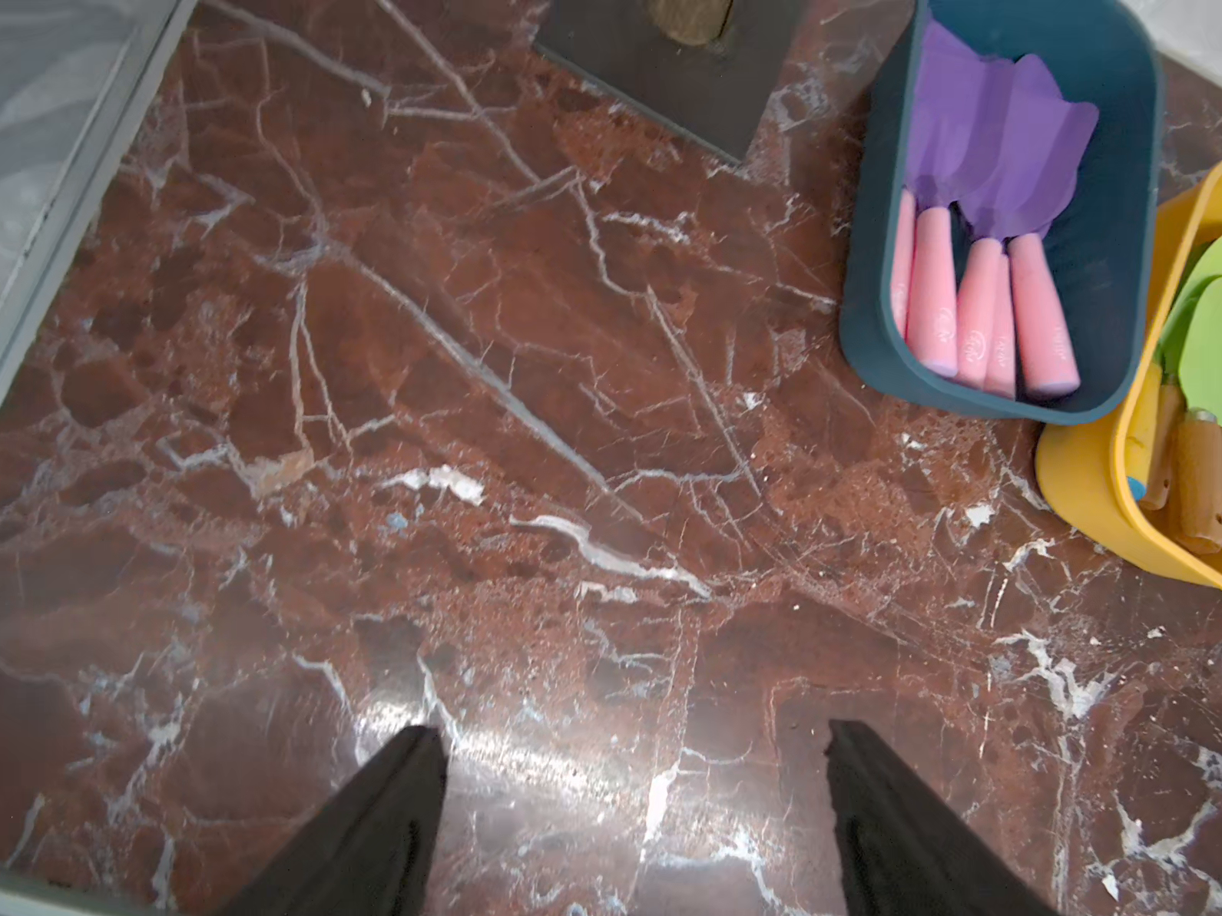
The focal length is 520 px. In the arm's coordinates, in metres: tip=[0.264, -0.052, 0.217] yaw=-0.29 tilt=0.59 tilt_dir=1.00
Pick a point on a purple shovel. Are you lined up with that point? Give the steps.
Purple shovel: pixel (960, 107)
Spot straight below the gripper: (568, 587)
Gap right in the picture ≈ 0.242 m
Gap up in the picture ≈ 0.277 m
Picture right, in the arm's axes = (cos(yaw), sin(yaw)) = (cos(-0.29), sin(-0.29)) = (0.958, -0.286)
Picture up, in the arm's axes = (-sin(yaw), cos(yaw)) = (0.286, 0.958)
Move = gap right × picture right + gap up × picture up = 0.242 × (0.958, -0.286) + 0.277 × (0.286, 0.958) = (0.311, 0.196) m
New position = tip + move = (0.264, -0.052) + (0.311, 0.196) = (0.575, 0.144) m
Distance to move = √(0.311² + 0.196²) = 0.368 m
Lined up (within 0.02 m)? 0.368 ≥ 0.02, so no
